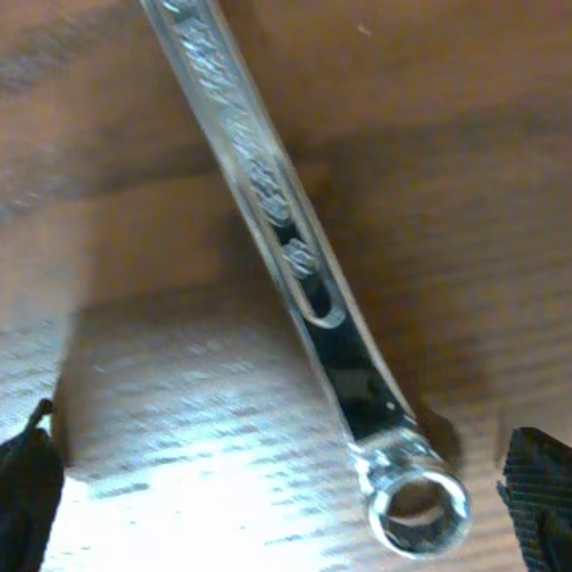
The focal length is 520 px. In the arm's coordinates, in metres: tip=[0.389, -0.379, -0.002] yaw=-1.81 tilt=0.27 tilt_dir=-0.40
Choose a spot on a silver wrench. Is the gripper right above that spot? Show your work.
Silver wrench: at (401, 467)
Spot straight below the gripper: (275, 457)
Gap right in the image ≈ 0.021 m
Gap up in the image ≈ 0.003 m
Image right, in the arm's axes = (cos(yaw), sin(yaw)) = (cos(-1.81), sin(-1.81)) = (-0.237, -0.972)
Image up, in the arm's axes = (-sin(yaw), cos(yaw)) = (0.972, -0.237)
Move = gap right × image right + gap up × image up = 0.021 × (-0.237, -0.972) + 0.003 × (0.972, -0.237) = (-0.002, -0.021) m
Goal = tip + move = (0.389, -0.379) + (-0.002, -0.021) = (0.387, -0.400) m
Length of the move = √((-0.002)² + (-0.021)²) = 0.021 m
Lined up (within 0.02 m)? 0.021 ≥ 0.02, so no
